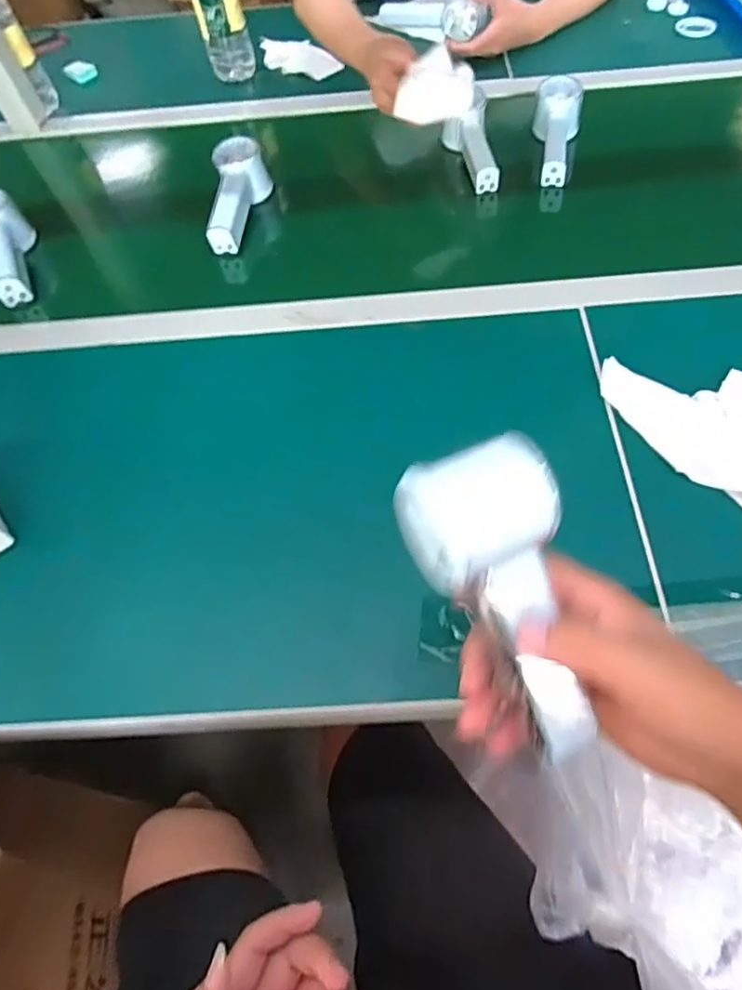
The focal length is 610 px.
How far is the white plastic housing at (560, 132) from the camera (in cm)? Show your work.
Endpoints: (562, 75), (547, 190)
Real size ~ 14.3 cm
Size in pixels = sqrt((562 - 547)**2 + (190 - 75)**2) = 116 px
Depth = focal length * real size / size in pixels = 610 * 14.3 / 116 = 75.2 cm
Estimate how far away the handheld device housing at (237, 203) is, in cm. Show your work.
Endpoints: (243, 135), (234, 256)
Real size ~ 14.0 cm
Size in pixels = sqrt((243 - 234)**2 + (256 - 135)**2) = 121 px
Depth = focal length * real size / size in pixels = 610 * 14.0 / 121 = 70.6 cm
